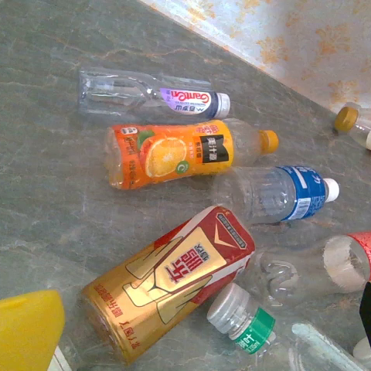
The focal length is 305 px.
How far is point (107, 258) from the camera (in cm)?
27.8
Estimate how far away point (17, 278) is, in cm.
24.4
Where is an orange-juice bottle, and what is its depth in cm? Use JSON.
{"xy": [180, 153], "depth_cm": 30.0}
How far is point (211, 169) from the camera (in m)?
0.329
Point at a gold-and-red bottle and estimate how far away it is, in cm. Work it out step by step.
Position in the image: (165, 282)
Endpoints: (98, 332), (237, 219)
Span in the image = √((237 - 98)² + (332 - 219)²) = 179 px
Real span ≈ 13.9 cm
Distance = focal length · real span / span in the image = 305 · 13.9 / 179 = 23.7 cm
